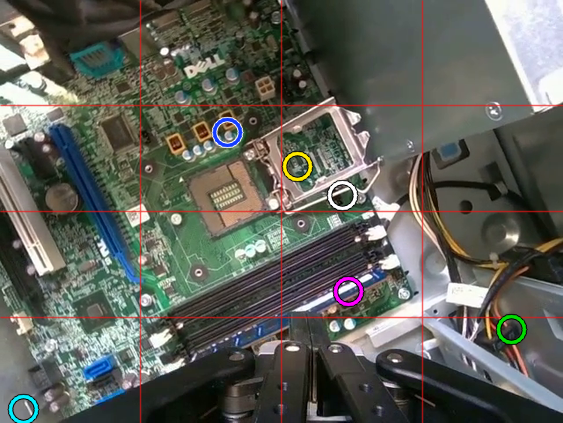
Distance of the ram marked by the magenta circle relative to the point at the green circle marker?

11.1cm

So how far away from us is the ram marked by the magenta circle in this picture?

The ram marked by the magenta circle sits about 20.2cm away.

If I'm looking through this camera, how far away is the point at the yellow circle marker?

23.1cm or so.

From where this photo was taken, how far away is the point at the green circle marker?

The depth is 21.7cm.

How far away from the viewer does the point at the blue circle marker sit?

22.0cm or so.

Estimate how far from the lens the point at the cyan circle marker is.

Around 20.3cm.

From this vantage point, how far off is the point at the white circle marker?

Somewhere near 23.3cm.

